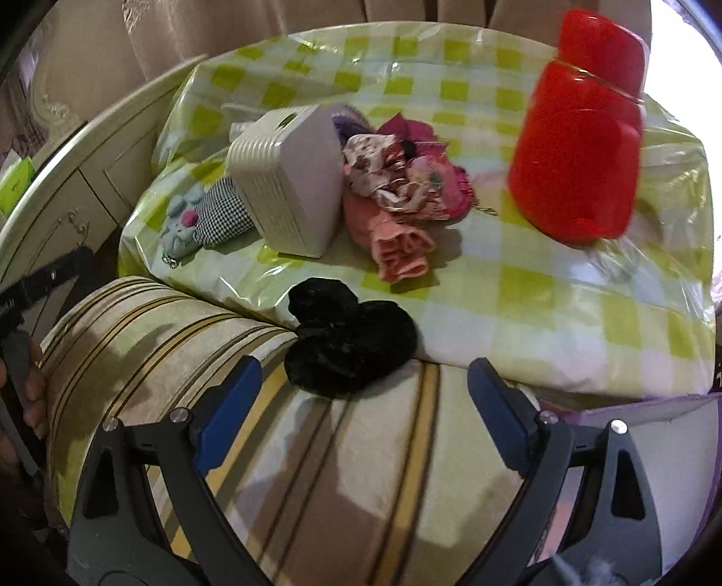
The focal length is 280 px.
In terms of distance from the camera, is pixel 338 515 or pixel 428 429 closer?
pixel 338 515

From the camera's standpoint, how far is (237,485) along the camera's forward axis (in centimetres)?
9.1

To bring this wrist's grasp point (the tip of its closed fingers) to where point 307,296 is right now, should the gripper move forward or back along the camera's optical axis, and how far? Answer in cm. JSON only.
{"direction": "forward", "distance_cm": 5.0}

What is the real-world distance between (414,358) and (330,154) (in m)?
0.172

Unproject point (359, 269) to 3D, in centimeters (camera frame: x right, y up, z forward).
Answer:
(-0.5, 1.0, 23.4)

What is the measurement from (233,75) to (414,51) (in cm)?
36.8

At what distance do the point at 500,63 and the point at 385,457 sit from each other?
64.9 centimetres

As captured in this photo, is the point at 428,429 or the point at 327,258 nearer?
the point at 428,429

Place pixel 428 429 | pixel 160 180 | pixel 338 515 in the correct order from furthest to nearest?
pixel 160 180 > pixel 428 429 > pixel 338 515

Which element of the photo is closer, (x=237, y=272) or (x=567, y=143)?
(x=567, y=143)

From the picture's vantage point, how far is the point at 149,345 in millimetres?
160

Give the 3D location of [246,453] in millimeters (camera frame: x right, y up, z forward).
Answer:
(-56, -82, 105)

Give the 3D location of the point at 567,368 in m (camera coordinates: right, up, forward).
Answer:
(0.157, -0.067, 0.165)

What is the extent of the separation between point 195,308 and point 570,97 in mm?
373

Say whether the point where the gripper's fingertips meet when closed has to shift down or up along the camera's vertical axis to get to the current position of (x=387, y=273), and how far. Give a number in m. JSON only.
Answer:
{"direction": "up", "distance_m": 0.043}

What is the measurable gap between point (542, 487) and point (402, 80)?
2.043ft

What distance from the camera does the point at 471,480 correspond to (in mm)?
100

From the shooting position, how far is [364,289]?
224mm

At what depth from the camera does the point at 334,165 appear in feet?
0.720

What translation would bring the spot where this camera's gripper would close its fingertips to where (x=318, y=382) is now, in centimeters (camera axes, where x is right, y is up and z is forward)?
(-2.6, -1.8, 1.1)

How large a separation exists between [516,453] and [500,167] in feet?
1.094

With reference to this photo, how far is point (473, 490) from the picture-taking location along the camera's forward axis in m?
0.095

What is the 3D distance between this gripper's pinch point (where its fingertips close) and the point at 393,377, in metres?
0.038

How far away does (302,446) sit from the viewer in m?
0.112

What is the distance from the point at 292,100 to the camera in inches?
17.53

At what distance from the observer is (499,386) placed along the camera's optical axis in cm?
8.5

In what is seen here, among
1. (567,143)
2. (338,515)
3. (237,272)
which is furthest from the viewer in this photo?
(237,272)
